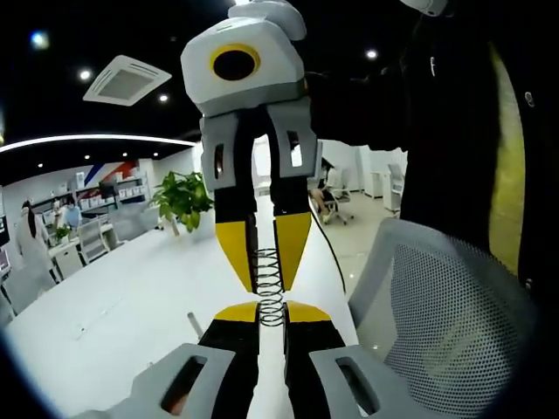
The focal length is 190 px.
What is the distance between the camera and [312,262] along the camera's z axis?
46.6 cm

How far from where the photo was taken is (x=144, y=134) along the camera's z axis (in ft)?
11.626

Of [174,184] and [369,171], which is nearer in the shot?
[174,184]

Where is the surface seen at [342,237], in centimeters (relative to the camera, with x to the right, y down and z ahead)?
(102.2, 32.3, 268.0)

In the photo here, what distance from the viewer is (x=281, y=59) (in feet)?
0.253

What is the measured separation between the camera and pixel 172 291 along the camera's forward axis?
1.296 feet

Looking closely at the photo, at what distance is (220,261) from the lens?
0.555 m

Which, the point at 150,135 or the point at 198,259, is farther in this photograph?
the point at 150,135

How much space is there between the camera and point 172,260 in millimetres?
596

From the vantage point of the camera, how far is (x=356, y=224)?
122.36 inches

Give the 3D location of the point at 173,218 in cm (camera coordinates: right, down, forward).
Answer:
(-53.0, 1.0, 85.3)

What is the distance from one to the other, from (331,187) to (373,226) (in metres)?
1.083

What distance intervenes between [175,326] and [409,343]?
1.257 ft

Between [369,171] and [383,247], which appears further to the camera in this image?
[369,171]

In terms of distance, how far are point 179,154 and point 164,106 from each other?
2.716 m

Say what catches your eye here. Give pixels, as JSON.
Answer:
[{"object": "spring", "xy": [267, 271]}]

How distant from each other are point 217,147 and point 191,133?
19.147 ft

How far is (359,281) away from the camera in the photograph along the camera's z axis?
28.9 centimetres
